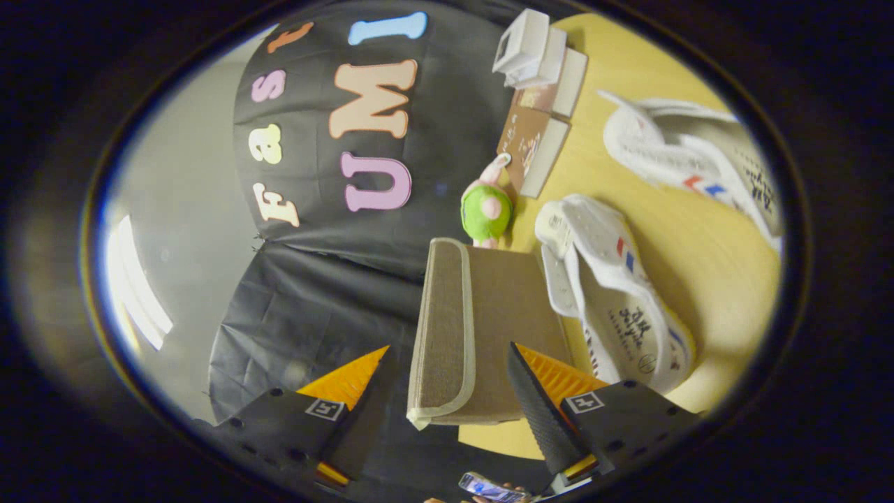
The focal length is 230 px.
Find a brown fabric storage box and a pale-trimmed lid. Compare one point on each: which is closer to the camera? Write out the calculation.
Brown fabric storage box: at (510, 307), depth ≈ 24.7 cm
Pale-trimmed lid: at (443, 328), depth ≈ 20.5 cm
Compare the depths: 20.5 < 24.7
Closer: pale-trimmed lid
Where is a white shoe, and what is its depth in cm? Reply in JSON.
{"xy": [614, 293], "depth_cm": 14.5}
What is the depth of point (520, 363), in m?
0.114
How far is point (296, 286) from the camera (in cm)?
104.3
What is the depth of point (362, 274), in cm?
116.8
